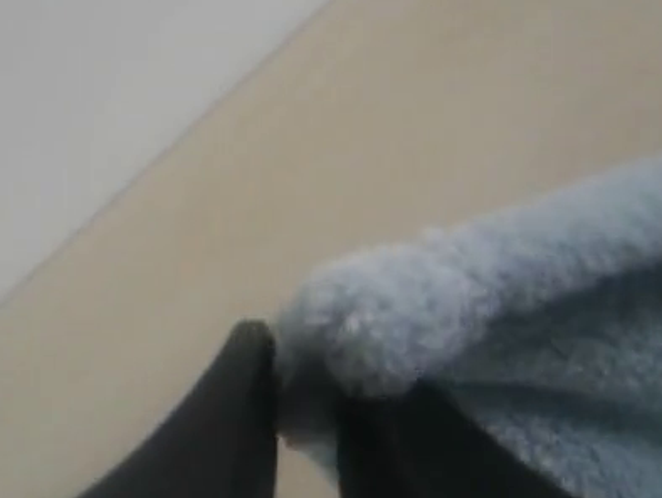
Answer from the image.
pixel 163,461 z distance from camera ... 78 mm.
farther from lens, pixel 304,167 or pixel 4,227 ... Pixel 4,227.
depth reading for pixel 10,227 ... 495 mm.
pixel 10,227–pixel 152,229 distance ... 92 mm.
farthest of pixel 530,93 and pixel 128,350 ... Pixel 128,350.
